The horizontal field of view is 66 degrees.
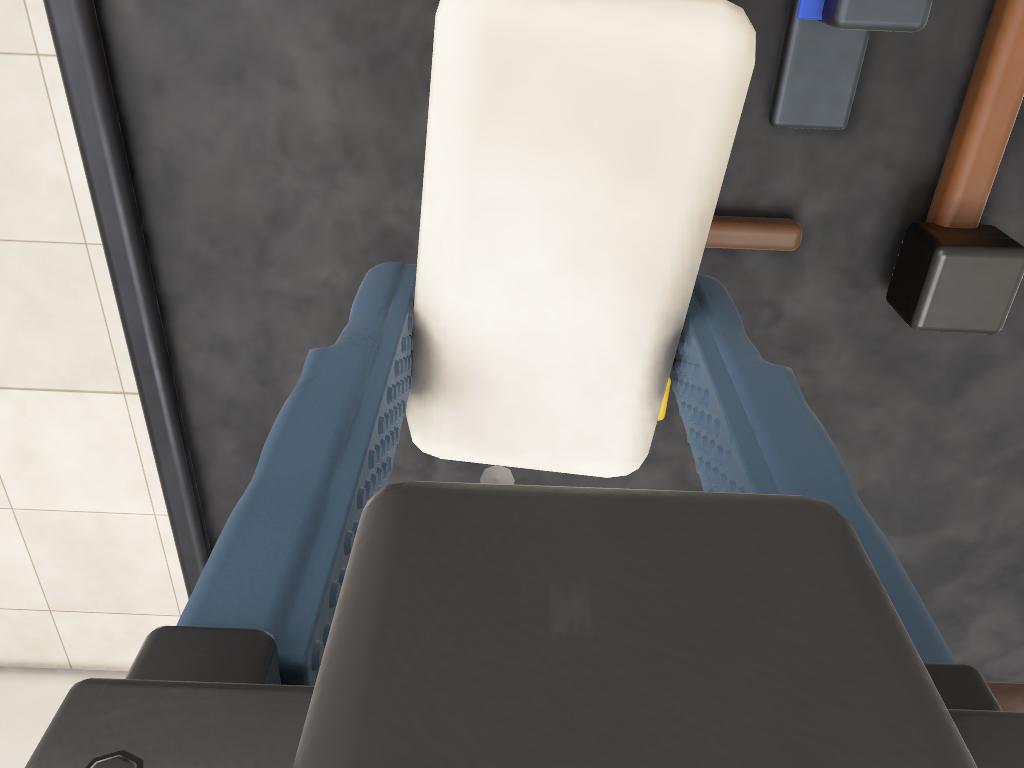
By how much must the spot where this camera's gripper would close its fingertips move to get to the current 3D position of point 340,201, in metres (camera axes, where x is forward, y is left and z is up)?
(0.336, 0.115, 0.099)

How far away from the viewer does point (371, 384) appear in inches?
4.81

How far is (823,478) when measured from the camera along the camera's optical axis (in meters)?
0.105

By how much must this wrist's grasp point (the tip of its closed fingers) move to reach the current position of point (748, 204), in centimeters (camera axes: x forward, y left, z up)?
(33.2, -14.2, 9.6)

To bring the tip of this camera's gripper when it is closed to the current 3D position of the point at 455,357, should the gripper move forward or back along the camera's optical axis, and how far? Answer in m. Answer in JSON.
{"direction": "back", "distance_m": 0.024}

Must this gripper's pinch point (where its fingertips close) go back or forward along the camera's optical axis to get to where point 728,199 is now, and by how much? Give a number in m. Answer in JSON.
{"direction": "forward", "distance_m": 0.330}

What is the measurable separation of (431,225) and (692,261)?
4.5cm

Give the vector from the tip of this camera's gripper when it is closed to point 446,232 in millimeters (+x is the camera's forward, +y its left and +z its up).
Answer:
(-36, 18, 8)

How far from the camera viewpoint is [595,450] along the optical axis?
154 mm

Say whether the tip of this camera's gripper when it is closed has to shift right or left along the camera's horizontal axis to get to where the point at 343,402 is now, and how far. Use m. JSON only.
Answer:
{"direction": "left", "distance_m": 0.031}

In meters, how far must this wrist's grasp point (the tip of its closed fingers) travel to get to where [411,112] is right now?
0.346

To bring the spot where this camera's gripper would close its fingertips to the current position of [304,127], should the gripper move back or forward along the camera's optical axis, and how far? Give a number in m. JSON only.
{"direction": "forward", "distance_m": 0.313}

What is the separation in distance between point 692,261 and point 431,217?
0.045 meters

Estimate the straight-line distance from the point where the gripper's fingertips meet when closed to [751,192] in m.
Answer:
0.372

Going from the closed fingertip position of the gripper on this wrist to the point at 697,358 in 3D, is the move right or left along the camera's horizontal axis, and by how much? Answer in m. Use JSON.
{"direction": "right", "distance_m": 0.025}

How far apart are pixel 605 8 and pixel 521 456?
8.0cm

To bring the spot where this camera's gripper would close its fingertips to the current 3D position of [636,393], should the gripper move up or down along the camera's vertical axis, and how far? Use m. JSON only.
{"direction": "down", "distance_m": 0.018}

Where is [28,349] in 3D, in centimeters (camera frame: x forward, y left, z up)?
(146.4, 89.1, 6.4)

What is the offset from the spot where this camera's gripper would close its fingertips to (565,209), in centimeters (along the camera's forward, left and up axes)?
(-3.9, -0.2, 1.2)

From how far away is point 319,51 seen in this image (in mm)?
458
